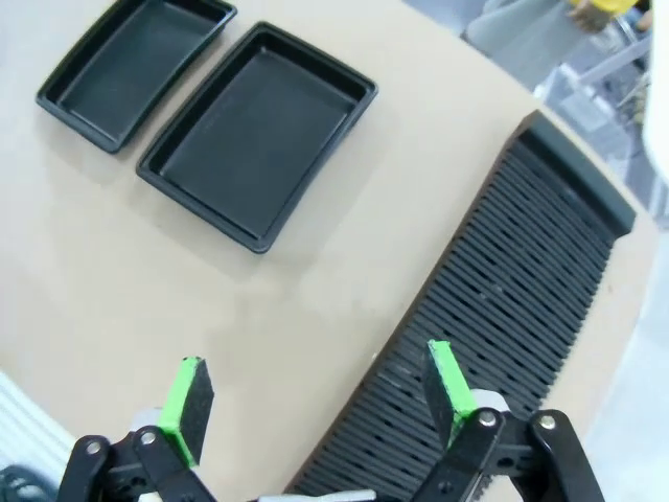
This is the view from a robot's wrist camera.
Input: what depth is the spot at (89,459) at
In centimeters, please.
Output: 7.5
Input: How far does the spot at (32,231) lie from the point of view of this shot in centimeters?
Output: 29.5
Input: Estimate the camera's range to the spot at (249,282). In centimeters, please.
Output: 32.3
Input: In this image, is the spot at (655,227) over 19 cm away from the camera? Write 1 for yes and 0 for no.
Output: 1
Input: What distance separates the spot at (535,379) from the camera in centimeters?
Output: 33.1
